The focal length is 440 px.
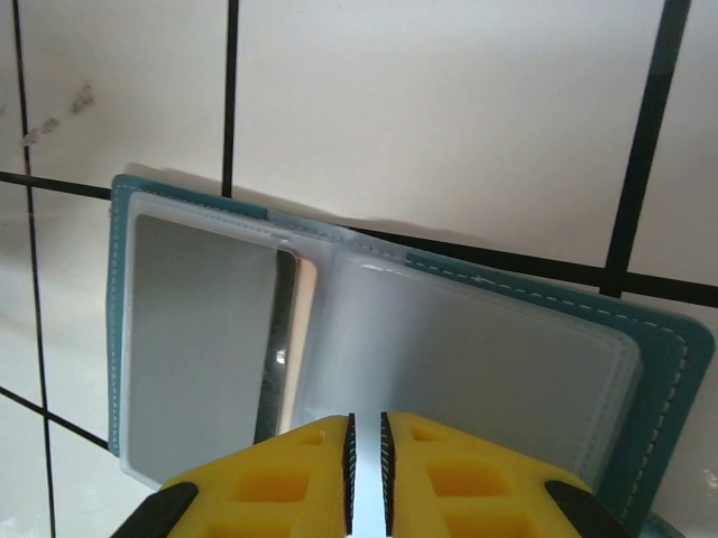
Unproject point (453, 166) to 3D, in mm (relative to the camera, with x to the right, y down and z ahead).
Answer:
(21, -24, 97)

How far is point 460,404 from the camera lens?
10.0 centimetres

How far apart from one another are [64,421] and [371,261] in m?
0.17

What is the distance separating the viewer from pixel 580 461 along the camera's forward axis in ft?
0.30

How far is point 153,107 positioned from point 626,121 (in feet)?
0.41

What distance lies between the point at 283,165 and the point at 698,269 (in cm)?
9.4

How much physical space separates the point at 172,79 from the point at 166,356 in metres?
0.08

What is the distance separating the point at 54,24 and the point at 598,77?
0.552ft

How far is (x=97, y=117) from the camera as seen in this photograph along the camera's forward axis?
146mm

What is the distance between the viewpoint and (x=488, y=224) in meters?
0.10

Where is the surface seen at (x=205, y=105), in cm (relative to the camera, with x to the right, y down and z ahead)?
(-4.3, -4.8, 12.5)

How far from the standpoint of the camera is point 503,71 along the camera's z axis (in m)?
0.09

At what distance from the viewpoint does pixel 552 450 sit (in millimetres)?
93

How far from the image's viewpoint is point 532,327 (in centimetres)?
9.1

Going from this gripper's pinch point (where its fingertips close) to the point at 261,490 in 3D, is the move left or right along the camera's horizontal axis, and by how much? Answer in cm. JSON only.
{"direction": "left", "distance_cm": 1.8}

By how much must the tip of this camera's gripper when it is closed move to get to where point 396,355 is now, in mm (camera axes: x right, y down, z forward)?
(7, -15, 12)

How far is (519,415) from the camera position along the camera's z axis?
0.310ft

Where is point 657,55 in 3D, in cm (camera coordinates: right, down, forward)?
(5.3, -3.9, 7.8)

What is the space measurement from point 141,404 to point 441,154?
11.8 centimetres

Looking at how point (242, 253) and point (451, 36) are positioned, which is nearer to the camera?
point (451, 36)

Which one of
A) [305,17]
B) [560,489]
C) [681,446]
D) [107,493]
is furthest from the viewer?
[107,493]

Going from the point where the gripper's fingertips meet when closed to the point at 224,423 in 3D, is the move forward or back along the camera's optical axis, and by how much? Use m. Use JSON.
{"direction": "forward", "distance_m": 0.032}

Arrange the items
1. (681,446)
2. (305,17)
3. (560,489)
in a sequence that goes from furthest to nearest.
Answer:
1. (305,17)
2. (681,446)
3. (560,489)

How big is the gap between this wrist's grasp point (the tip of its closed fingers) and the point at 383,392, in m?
0.02

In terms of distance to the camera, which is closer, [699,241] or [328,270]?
[699,241]

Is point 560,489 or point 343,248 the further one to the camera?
point 343,248

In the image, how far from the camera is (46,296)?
17.7cm
